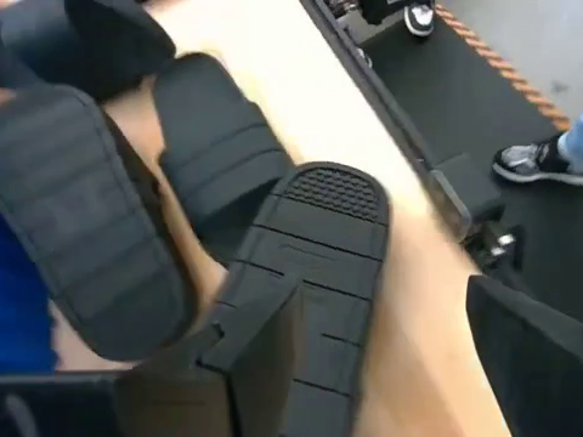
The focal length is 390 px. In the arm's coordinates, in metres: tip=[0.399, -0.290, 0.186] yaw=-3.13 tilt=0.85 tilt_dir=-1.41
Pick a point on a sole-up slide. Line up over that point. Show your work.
Sole-up slide: pixel (67, 208)
Where the gripper would land: (409, 372)
Offset right in the picture ≈ -0.236 m
Offset up in the picture ≈ 0.109 m
Picture right, in the arm's axes = (cos(yaw), sin(yaw)) = (cos(-3.13), sin(-3.13)) = (-1.000, -0.012)
Picture up, in the arm's axes = (-sin(yaw), cos(yaw)) = (0.012, -1.000)
Move = offset right × picture right + offset up × picture up = -0.236 × (-1.000, -0.012) + 0.109 × (0.012, -1.000) = (0.237, -0.106) m
New position = tip + move = (0.399, -0.290) + (0.237, -0.106) = (0.636, -0.396) m
Length of the move = √(0.237² + (-0.106)²) = 0.260 m
Lined up already (within 0.02 m)? 0.260 ≥ 0.02, so no
